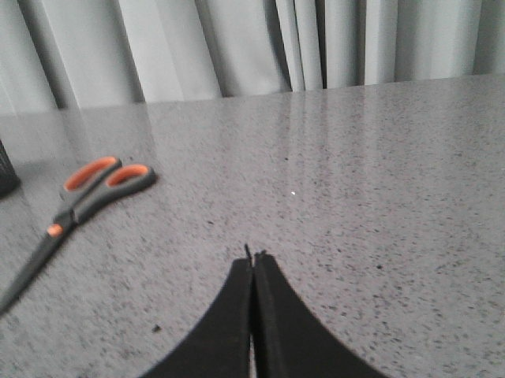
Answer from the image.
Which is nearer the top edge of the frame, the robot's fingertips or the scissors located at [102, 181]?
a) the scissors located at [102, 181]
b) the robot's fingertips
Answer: a)
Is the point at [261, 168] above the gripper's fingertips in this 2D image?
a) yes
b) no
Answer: a)
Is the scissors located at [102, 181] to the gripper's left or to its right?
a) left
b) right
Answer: a)
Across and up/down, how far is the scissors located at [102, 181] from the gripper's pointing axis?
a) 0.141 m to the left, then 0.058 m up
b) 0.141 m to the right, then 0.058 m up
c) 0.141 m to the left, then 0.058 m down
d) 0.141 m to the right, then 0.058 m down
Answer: c)
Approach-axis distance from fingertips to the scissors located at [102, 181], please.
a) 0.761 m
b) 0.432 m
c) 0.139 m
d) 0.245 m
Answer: d)
